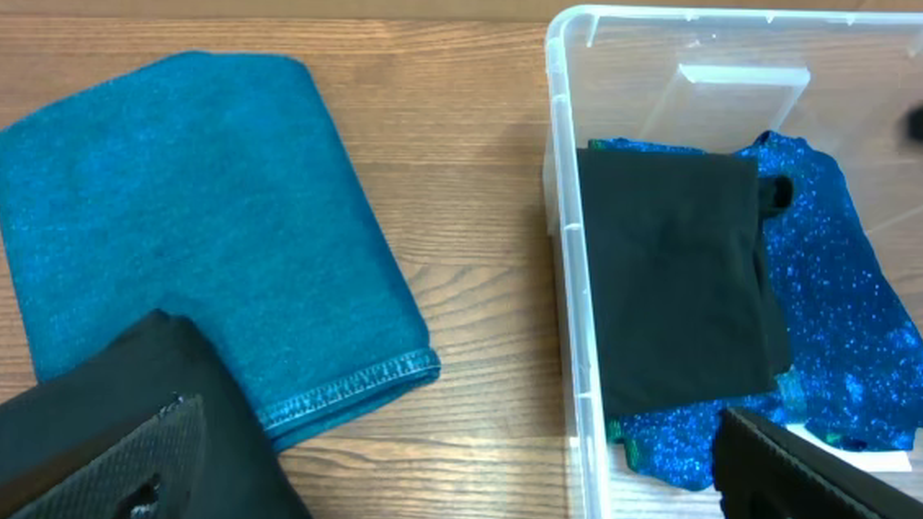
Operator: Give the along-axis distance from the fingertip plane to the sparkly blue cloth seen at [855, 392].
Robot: Approx. 0.177 meters.
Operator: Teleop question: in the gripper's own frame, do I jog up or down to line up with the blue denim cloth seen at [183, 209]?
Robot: For pointing at the blue denim cloth seen at [183, 209], the required vertical shift in the end effector's frame is down.
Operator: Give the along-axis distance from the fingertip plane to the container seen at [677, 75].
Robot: Approx. 0.294 meters.
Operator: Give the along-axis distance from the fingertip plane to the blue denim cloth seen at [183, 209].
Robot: Approx. 0.251 meters.
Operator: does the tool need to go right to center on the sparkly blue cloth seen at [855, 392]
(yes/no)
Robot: Yes.
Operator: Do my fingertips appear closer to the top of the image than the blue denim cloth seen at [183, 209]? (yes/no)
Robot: No.
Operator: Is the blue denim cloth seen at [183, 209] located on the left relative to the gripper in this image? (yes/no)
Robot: Yes.
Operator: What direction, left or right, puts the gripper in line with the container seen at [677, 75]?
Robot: Hmm, right.
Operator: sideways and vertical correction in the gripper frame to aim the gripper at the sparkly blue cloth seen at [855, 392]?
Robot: The gripper should go 0.245 meters right and 0.155 meters down.
